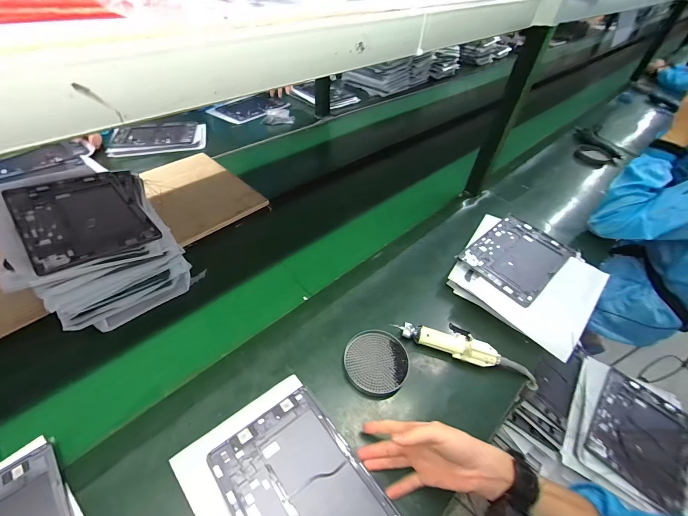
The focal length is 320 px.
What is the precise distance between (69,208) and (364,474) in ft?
2.138

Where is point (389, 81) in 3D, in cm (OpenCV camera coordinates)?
(19.6, -76.8, 137.0)

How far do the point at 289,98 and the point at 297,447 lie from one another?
125.8 cm

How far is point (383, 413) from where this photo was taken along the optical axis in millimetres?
510

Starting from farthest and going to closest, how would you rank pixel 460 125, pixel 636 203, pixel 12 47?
1. pixel 460 125
2. pixel 636 203
3. pixel 12 47

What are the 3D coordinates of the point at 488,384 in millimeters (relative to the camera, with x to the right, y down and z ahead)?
(251, 221, 550)

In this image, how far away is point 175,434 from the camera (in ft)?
1.521

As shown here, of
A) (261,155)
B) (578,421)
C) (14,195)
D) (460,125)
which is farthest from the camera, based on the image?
(261,155)

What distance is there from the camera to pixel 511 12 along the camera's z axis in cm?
64.1

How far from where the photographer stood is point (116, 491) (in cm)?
41.1

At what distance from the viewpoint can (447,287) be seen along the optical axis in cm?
69.0

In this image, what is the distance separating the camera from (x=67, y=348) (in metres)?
0.668

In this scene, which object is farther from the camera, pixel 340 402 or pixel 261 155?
pixel 261 155

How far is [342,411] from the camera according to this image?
0.505 metres

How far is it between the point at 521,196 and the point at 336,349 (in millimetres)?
890

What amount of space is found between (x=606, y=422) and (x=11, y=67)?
1.043m

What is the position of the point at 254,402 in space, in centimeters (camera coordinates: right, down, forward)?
(-14.1, 22.7, 49.5)

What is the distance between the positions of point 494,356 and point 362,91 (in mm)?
1315

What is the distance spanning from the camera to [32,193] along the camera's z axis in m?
0.559

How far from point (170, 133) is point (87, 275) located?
0.765 m

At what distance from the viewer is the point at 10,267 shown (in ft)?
1.462

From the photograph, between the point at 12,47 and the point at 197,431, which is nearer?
the point at 12,47

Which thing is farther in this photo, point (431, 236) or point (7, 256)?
point (431, 236)
